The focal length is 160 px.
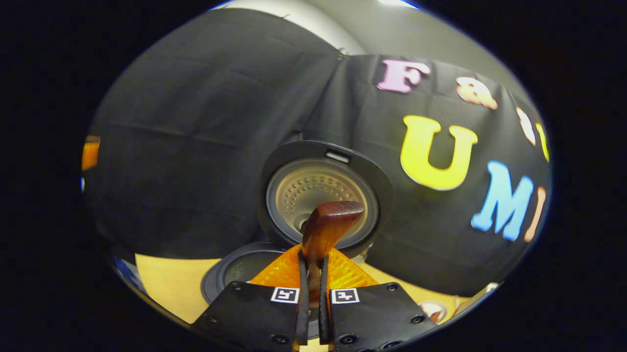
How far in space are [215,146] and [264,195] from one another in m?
0.666

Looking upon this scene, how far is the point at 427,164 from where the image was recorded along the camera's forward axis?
517mm

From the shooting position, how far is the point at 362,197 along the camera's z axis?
0.221 meters

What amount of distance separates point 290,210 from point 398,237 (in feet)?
2.021

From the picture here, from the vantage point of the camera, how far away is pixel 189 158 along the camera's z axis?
614 mm

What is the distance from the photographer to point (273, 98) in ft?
2.566

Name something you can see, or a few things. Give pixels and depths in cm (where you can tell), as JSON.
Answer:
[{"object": "small round dish", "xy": [434, 309]}, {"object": "lid", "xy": [323, 195], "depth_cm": 24.5}, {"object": "pot", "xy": [240, 267]}]

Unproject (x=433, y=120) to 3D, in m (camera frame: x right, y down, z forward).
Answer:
(0.527, -0.298, 0.499)

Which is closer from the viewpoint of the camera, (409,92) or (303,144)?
(303,144)

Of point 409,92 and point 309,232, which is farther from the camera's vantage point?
point 409,92

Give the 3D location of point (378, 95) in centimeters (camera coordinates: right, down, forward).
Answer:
(36.1, -53.7, 71.0)

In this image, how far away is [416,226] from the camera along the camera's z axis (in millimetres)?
577

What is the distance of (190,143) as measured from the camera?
1.947 ft

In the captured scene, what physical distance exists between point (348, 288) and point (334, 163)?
169 millimetres

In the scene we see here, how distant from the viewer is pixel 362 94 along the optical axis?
2.526ft

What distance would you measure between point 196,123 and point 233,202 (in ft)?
1.842

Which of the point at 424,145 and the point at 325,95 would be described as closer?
the point at 424,145

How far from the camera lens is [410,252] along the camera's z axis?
1.880 ft
